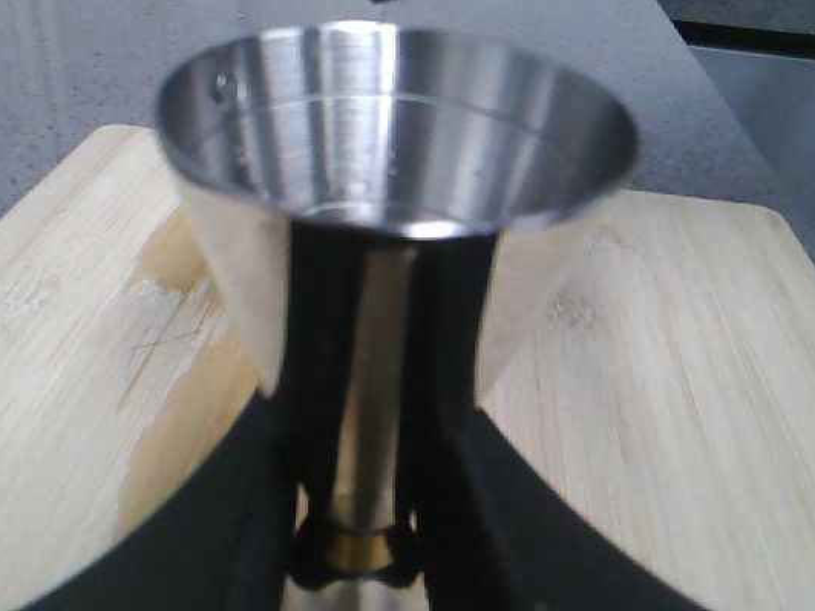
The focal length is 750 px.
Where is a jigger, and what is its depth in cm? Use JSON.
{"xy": [396, 189], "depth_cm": 10.5}
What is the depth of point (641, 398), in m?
0.204
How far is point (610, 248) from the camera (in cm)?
26.5
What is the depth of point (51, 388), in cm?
18.9
